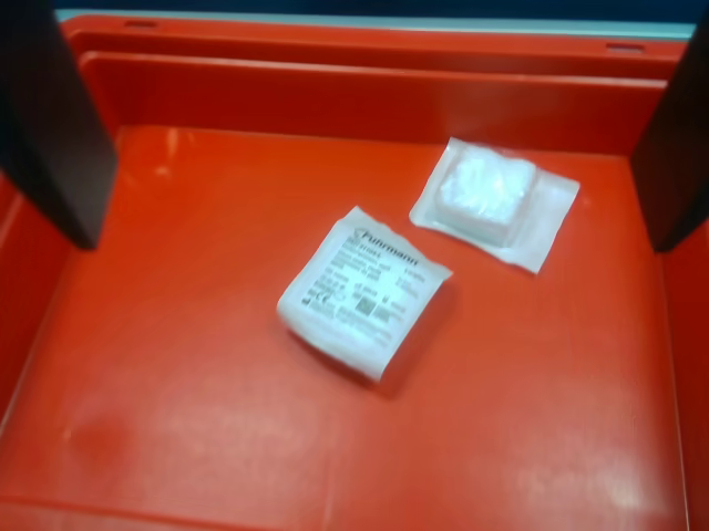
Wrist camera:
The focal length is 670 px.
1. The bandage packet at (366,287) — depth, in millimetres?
Depth: 367 millimetres.
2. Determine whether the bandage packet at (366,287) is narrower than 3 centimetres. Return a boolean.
False
